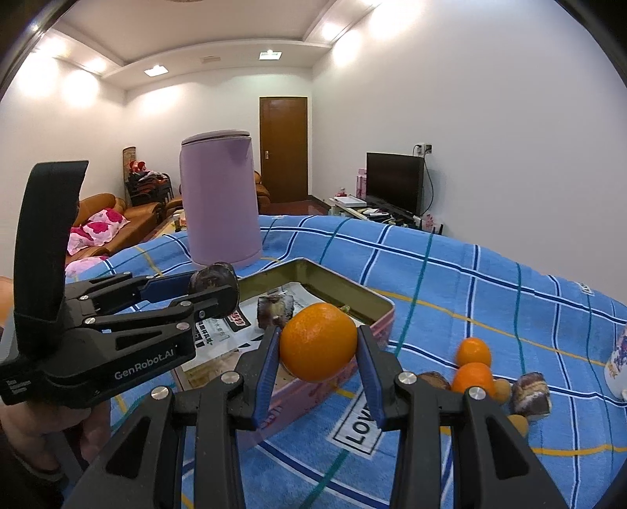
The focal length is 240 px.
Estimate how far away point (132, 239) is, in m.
1.960
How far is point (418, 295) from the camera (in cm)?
29.6
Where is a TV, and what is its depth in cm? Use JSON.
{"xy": [395, 177], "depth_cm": 175.5}
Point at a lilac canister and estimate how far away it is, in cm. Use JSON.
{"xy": [216, 161], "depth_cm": 30.7}
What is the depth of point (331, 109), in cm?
293.4
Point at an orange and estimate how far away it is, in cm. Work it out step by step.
Location: (318, 340)
Endpoints: (289, 371), (346, 314)
Apparent span = √((346 − 289)² + (371 − 314)²) = 81 px
Actual span ≈ 3.8 cm
Distance = focal length × actual span ÷ apparent span = 240 × 3.8 ÷ 81 = 11.3 cm
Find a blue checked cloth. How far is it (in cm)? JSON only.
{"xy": [451, 290], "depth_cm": 29.3}
